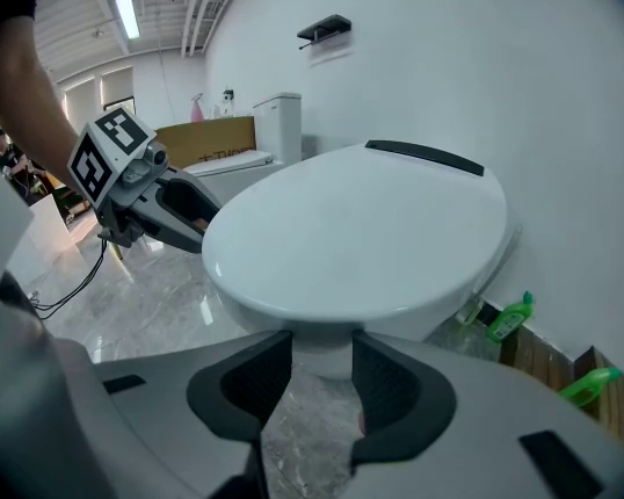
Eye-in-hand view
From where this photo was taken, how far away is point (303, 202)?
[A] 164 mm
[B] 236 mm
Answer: [A] 164 mm
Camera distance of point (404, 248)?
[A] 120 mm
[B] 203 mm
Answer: [A] 120 mm
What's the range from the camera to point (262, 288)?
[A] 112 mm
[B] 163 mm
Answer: [A] 112 mm
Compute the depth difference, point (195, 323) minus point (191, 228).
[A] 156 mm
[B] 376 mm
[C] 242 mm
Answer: [B] 376 mm
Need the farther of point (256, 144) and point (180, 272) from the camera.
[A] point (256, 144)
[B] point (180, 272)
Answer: [A] point (256, 144)
